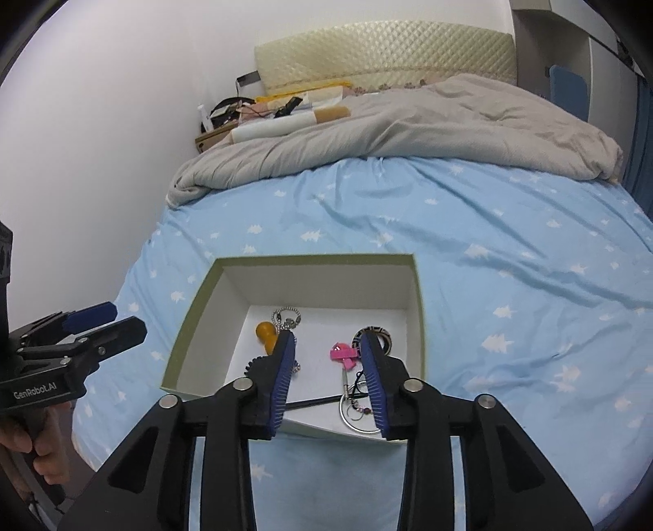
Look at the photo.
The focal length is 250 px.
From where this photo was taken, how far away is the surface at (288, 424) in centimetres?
17.5

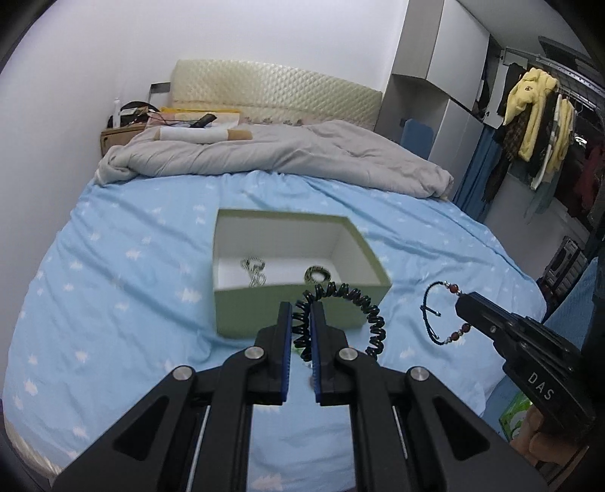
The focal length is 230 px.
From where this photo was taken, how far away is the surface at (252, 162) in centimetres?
73.9

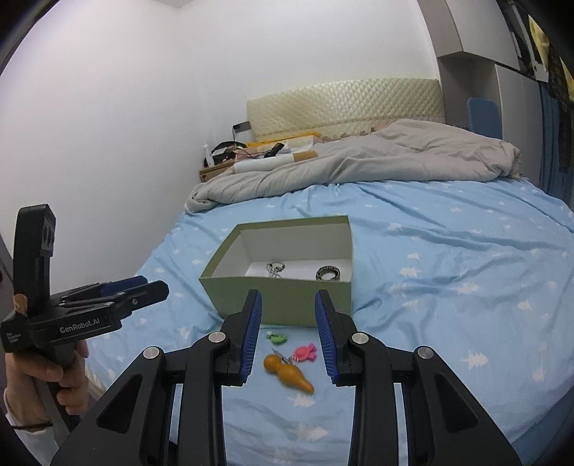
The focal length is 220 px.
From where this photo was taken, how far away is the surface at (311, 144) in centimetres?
142.0

